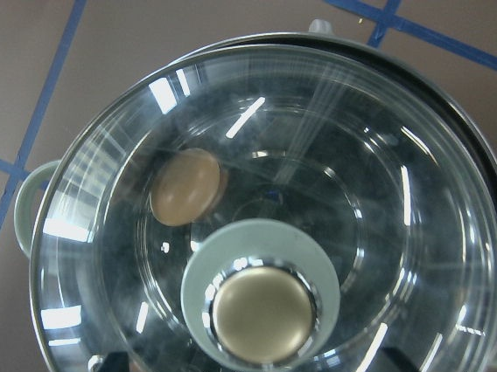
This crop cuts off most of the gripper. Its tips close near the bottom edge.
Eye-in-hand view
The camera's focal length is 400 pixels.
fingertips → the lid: 0.05 m.
